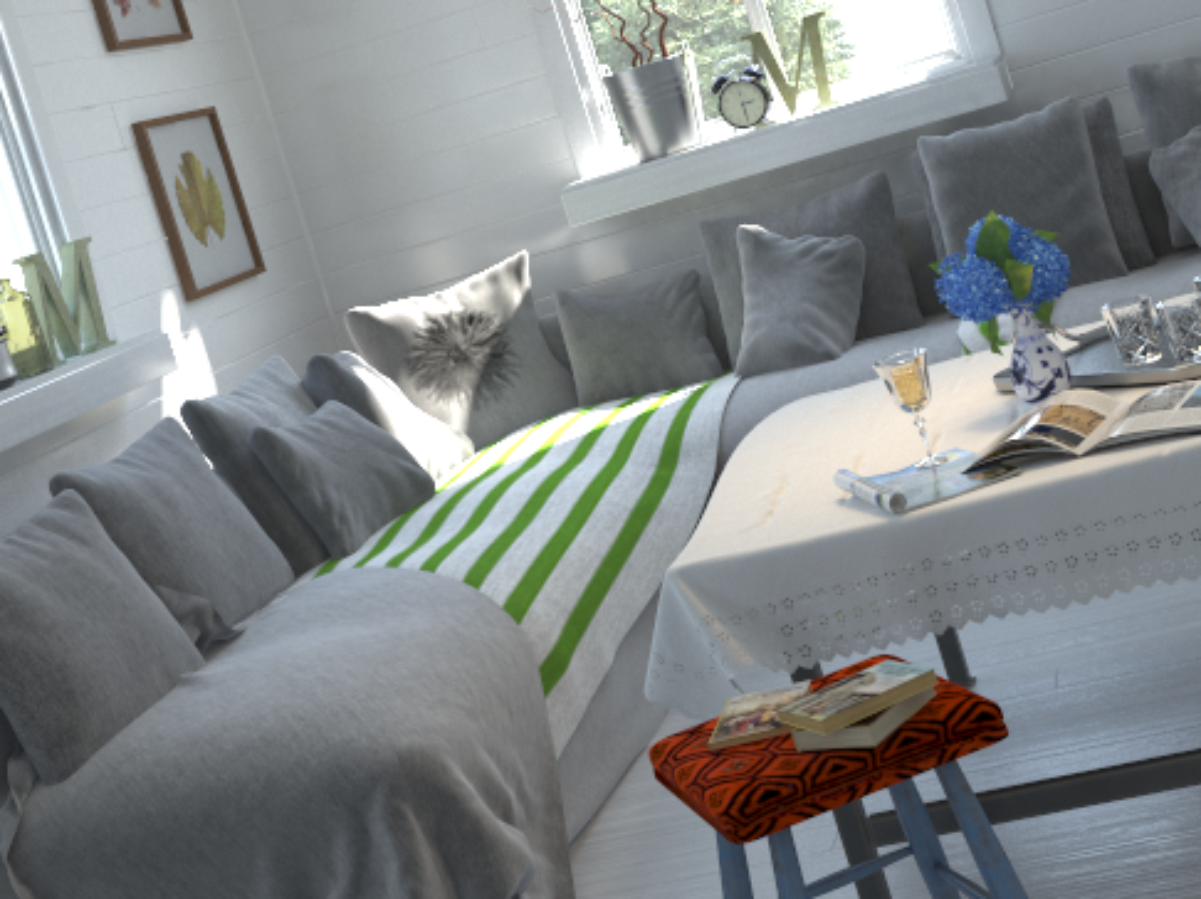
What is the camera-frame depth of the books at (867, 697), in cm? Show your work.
Edges: (783, 723), (932, 672)
Real size across the line of sight ≈ 21.8 cm
Size in pixels = √((932 − 783)² + (723 − 672)²) = 157 px
Focal length ≈ 2190 px
Depth = focal length × real size ÷ size in pixels = 2190 × 21.8 ÷ 157 = 304.1 cm
